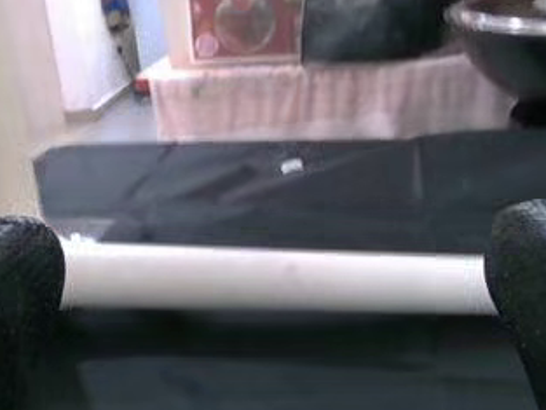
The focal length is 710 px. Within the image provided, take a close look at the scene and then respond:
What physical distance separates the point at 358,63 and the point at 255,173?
16.54 inches

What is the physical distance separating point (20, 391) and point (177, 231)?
0.418m

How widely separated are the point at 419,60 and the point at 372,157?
40.1 centimetres

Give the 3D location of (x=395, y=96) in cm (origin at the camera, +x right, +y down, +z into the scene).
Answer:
(16.4, -14.7, 96.4)

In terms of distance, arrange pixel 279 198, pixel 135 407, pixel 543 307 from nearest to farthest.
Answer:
pixel 543 307 < pixel 135 407 < pixel 279 198

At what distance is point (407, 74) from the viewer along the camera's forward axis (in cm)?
95.0

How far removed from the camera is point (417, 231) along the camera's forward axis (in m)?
0.468

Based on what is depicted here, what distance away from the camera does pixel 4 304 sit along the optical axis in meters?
0.079

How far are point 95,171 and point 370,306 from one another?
0.349 meters

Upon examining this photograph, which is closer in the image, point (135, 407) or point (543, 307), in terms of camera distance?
point (543, 307)

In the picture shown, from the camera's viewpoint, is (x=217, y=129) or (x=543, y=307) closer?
(x=543, y=307)

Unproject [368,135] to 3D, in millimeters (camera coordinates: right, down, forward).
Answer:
(132, -97, 989)

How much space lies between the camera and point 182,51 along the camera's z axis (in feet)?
3.364

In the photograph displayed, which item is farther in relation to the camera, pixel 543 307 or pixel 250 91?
pixel 250 91

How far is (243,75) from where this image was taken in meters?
0.987

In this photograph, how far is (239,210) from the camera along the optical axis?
52.5 centimetres

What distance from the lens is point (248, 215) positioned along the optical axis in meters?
0.517

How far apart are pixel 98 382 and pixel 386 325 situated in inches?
5.79

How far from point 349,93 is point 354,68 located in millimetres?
34

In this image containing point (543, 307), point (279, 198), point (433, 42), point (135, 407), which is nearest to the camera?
point (543, 307)

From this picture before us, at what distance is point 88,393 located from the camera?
0.338 metres

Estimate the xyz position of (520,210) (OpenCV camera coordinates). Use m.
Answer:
(0.033, 0.001, 0.098)

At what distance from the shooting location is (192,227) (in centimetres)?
50.6
